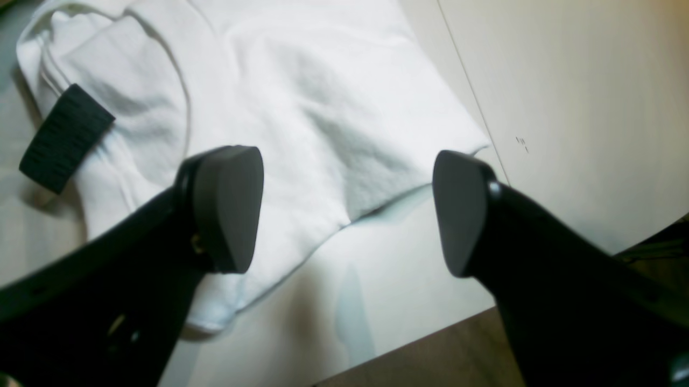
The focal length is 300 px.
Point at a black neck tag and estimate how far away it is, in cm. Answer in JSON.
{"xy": [64, 136], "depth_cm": 13.2}
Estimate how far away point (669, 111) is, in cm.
34.5
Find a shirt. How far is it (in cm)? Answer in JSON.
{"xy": [301, 107], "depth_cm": 18.6}
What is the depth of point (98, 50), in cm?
14.0
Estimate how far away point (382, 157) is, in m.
0.188
